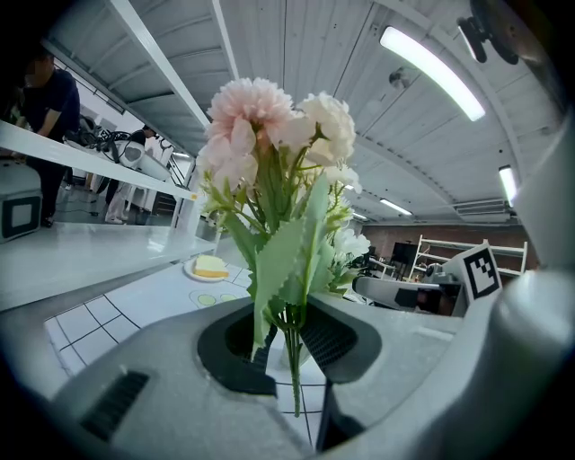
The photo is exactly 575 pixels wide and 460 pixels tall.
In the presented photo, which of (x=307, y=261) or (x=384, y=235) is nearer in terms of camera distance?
(x=307, y=261)

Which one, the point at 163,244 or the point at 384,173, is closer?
the point at 163,244

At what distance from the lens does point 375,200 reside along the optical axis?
3.617 m

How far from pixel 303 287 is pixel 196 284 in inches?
15.87

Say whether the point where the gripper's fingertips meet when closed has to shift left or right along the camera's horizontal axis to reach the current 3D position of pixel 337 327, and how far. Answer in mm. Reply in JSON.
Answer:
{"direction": "right", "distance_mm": 20}

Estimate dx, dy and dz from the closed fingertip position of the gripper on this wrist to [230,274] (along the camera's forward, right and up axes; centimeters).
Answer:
(37.8, -23.0, -13.0)

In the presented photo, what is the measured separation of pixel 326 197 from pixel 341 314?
0.237 ft

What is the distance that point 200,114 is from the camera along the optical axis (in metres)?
0.520

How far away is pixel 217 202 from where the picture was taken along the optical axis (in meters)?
0.092

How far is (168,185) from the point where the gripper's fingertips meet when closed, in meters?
0.778

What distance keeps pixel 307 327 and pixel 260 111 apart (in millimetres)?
157

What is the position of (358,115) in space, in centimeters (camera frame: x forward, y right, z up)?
(154.2, 103.9, 166.2)

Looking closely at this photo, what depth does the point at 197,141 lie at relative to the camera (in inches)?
32.30

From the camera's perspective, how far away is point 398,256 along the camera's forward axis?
3.911 metres

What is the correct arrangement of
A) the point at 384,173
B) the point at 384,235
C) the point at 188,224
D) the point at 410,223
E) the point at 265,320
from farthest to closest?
1. the point at 384,235
2. the point at 410,223
3. the point at 384,173
4. the point at 188,224
5. the point at 265,320

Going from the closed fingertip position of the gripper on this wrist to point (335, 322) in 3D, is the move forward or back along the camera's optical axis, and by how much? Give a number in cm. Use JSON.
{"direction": "back", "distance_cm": 4.4}

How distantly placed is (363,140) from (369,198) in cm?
217.9

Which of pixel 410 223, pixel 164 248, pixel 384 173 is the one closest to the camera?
pixel 164 248

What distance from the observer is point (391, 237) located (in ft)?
13.951

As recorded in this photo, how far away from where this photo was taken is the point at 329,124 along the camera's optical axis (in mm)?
76

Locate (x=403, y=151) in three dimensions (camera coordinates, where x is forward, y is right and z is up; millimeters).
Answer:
(1796, 2069, 1358)

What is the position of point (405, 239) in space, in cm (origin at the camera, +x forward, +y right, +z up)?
(377.6, 401.5, -41.7)

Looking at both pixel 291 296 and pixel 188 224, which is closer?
pixel 291 296

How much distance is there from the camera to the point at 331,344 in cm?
6.7

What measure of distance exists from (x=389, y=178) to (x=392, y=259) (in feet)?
9.892

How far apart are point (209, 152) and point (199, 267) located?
40.8 centimetres

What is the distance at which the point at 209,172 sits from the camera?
9.3cm
